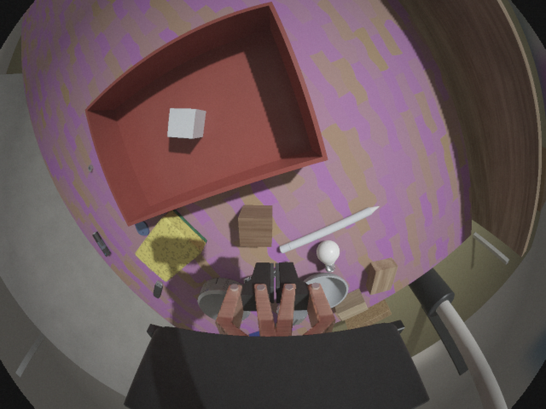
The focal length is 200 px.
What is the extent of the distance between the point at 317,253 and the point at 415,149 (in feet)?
0.630

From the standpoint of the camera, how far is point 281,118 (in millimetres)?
194

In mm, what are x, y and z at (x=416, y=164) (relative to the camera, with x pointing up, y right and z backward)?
(55, 194, -210)

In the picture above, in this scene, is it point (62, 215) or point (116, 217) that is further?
point (62, 215)

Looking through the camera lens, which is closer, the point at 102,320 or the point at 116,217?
the point at 116,217

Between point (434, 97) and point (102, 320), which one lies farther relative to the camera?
point (102, 320)

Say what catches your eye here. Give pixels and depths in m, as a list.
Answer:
- pen (328, 229): 0.237 m
- cube (256, 226): 0.206 m
- bin (236, 118): 0.194 m
- can (216, 296): 0.253 m
- bulb (328, 254): 0.228 m
- bowl (330, 286): 0.282 m

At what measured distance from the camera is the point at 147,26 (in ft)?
0.463

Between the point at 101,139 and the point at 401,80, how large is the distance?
37.1 cm

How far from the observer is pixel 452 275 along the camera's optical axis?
56.31 inches

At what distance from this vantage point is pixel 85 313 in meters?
0.326

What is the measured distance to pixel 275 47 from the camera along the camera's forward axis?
162 mm

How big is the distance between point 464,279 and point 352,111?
9.402ft

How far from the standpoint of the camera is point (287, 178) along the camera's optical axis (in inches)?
8.75

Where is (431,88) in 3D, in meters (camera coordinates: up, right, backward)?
(0.157, 0.213, -0.168)

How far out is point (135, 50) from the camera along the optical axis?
0.154m

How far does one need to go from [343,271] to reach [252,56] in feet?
1.024

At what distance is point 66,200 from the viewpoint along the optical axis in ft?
0.780
